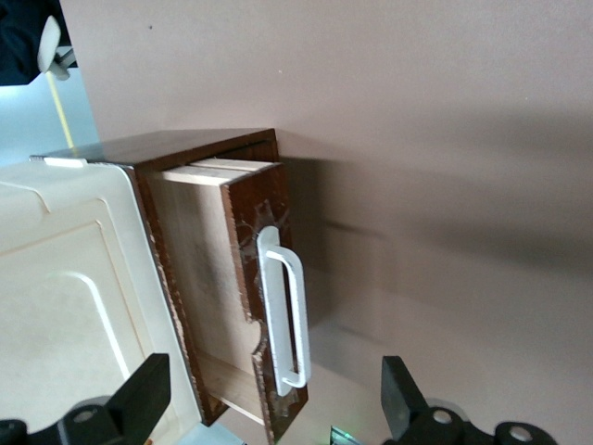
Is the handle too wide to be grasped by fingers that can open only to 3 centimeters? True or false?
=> True.
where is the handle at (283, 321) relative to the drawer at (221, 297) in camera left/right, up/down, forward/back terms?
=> Right 7.9 centimeters, then down 1.3 centimeters, then back 6.4 centimeters.
